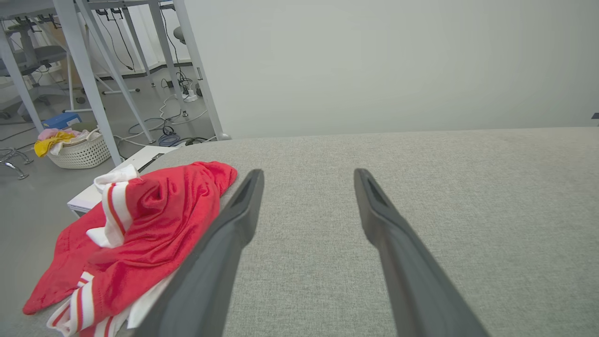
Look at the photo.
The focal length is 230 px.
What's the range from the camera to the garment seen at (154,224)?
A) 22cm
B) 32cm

A)

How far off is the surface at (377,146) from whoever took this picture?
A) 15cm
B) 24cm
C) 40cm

C)

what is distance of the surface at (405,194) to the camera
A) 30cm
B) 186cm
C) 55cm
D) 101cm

A)

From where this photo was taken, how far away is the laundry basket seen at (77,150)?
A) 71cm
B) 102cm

B)

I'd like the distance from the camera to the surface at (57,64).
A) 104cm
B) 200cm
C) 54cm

B)

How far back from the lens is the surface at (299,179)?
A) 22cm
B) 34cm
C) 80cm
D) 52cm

B)

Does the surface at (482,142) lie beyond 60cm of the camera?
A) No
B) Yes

A)

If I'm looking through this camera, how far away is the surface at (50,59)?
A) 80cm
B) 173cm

B)

